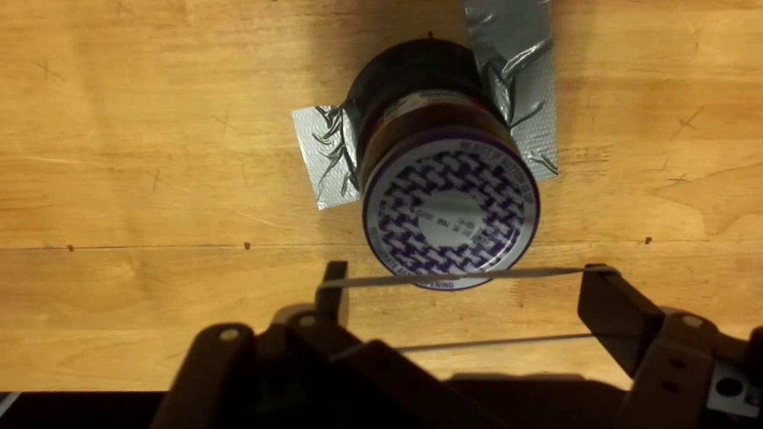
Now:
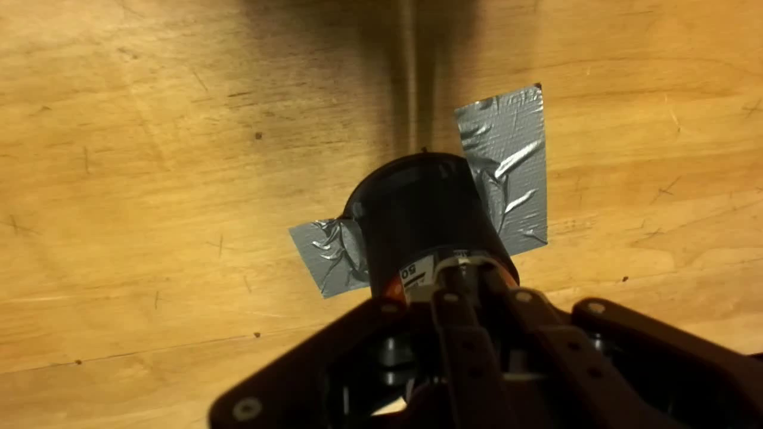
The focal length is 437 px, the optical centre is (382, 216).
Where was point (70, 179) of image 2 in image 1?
[102, 22]
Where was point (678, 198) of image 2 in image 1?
[703, 135]
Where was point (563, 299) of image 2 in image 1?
[577, 257]
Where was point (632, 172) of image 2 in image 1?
[649, 93]
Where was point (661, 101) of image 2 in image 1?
[676, 5]
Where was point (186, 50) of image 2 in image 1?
out of view
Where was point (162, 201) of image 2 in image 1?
[178, 60]
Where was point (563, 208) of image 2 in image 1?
[574, 130]
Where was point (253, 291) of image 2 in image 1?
[249, 187]
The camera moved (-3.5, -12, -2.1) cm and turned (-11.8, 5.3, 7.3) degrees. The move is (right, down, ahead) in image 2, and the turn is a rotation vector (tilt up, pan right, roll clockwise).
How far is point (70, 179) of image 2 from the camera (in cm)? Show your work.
Same point in image 1: (102, 22)
Lens distortion: small
Corrected for the turn = (102, 22) rotated by (11.8, -5.3, -7.3) degrees = (-33, -69)
Parallax in y = -69 - 179 = -248 px
Pixels from centre = -69 - 216 = -285 px
Depth = (focal length * move down - pixels from centre * move ahead) / parallax = (437 * (-12) - (-285) * (-2.1)) / (-248) = (-5244 - 598.5) / (-248) = -5842.5 / (-248) = 23.6 cm
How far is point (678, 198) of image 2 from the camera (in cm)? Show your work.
Same point in image 1: (703, 135)
Lens distortion: small
Corrected for the turn = (703, 135) rotated by (11.8, -5.3, -7.3) degrees = (646, 6)
Parallax in y = 6 - 198 = -192 px
Pixels from centre = 6 - 216 = -210 px
Depth = (focal length * move down - pixels from centre * move ahead) / parallax = (437 * (-12) - (-210) * (-2.1)) / (-192) = (-5244 - 441) / (-192) = -5685 / (-192) = 29.6 cm
